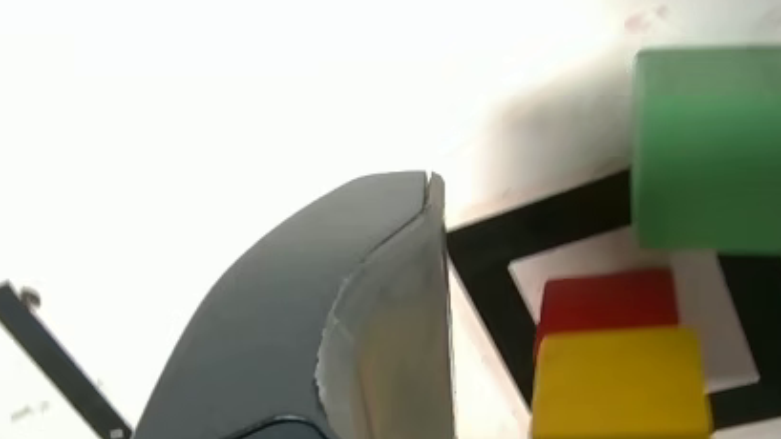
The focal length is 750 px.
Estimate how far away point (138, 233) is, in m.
0.267
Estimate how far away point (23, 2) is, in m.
0.229
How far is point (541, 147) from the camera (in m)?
0.221
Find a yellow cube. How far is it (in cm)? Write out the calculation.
Location: (621, 405)
Edge pixels: (533, 418), (709, 418)
Size in the image = 709 − 533 = 176 px
Physical size ≈ 4.0 cm
Distance = focal length × physical size / size in the image = 750 × 4.0 / 176 = 17.0 cm
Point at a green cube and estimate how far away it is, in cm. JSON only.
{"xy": [732, 119], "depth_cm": 16.6}
